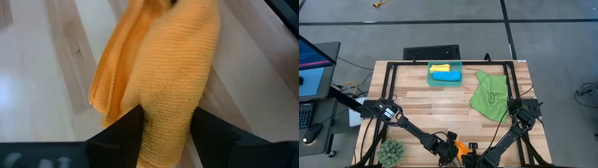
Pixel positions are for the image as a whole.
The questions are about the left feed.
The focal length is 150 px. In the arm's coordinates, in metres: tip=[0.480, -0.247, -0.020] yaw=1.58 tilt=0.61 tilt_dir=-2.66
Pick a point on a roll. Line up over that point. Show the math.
Roll: at (163, 70)
Going straight down, the gripper lands at: (164, 112)
Offset right in the image ≈ 0.003 m
Offset up in the image ≈ 0.027 m
Image right, in the arm's axes = (cos(yaw), sin(yaw)) = (cos(1.58), sin(1.58)) = (-0.009, 1.000)
Image up, in the arm's axes = (-sin(yaw), cos(yaw)) = (-1.000, -0.009)
Move = offset right * image right + offset up * image up = 0.003 * (-0.009, 1.000) + 0.027 * (-1.000, -0.009) = (-0.027, 0.003) m
New position = tip + move = (0.480, -0.247) + (-0.027, 0.003) = (0.453, -0.244) m
Length of the move = sqrt((-0.027)^2 + 0.003^2) = 0.027 m
Lined up before the move (within 0.02 m)? 0.027 >= 0.02, so no
